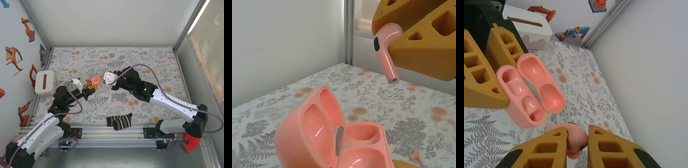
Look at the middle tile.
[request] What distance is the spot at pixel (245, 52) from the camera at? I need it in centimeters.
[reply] ~67.8 centimeters
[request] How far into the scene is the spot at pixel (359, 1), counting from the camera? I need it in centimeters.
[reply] ~91.9 centimeters
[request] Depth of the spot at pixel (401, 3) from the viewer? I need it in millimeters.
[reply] ~116 millimeters
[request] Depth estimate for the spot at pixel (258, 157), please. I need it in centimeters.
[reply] ~47.8 centimeters
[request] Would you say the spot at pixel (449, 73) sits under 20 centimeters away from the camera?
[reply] yep
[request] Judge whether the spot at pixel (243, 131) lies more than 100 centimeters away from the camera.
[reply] nope
